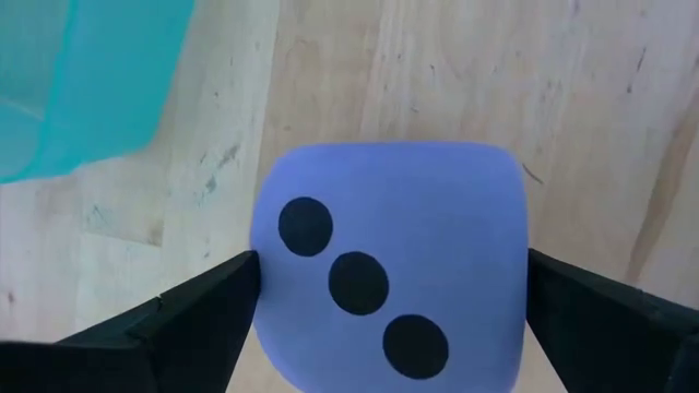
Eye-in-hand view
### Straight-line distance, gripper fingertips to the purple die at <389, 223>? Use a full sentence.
The gap from the gripper tips to the purple die at <389, 223> is around 1.4 cm.

